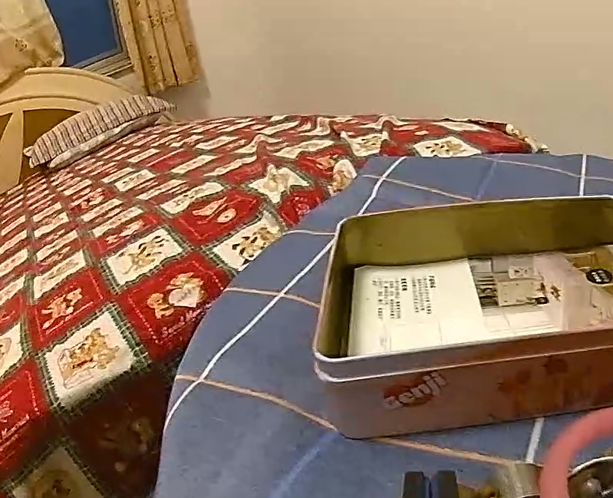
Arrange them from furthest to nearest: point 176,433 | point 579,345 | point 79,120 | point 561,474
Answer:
point 79,120, point 176,433, point 579,345, point 561,474

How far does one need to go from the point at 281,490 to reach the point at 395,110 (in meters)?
1.950

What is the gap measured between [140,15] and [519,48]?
5.518 ft

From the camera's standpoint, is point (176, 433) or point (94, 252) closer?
point (176, 433)

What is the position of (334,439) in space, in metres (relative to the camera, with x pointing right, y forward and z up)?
(0.011, 0.208, -0.088)

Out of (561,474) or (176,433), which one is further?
(176,433)

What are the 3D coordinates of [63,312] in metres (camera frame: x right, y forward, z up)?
(-0.245, 0.424, -0.047)

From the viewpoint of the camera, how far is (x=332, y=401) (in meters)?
0.202

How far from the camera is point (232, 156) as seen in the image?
0.829m

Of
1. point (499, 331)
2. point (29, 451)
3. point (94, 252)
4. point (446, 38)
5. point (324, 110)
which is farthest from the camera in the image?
point (324, 110)

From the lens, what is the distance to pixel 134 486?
373 mm

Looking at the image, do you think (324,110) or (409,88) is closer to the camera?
(409,88)

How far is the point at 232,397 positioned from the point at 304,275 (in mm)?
125

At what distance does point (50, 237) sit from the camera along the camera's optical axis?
74.3cm

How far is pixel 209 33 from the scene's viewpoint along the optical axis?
91.23 inches

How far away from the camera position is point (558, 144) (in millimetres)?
1421

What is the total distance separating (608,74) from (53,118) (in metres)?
2.168

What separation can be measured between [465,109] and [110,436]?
1668 mm

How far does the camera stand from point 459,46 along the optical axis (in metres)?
1.574

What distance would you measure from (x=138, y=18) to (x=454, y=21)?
1.437 meters

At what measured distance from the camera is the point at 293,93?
96.82 inches

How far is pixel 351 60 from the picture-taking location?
2.025 m

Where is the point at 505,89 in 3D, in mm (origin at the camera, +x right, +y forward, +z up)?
(653, 1499, 595)
